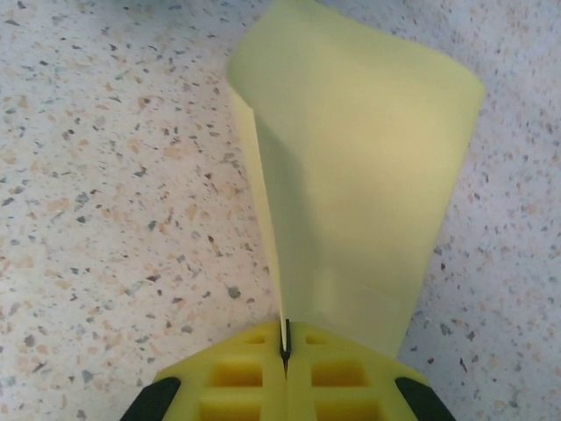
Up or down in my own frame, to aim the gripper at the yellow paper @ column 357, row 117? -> The gripper should go up.
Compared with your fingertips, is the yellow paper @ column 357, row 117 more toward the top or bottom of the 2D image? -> The yellow paper @ column 357, row 117 is closer to the top edge than the fingertips.
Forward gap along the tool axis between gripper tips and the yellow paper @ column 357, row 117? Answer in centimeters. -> The yellow paper @ column 357, row 117 is 6.0 centimeters ahead.
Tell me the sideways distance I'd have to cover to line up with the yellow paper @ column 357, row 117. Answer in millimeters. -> 26 millimeters right, approximately.
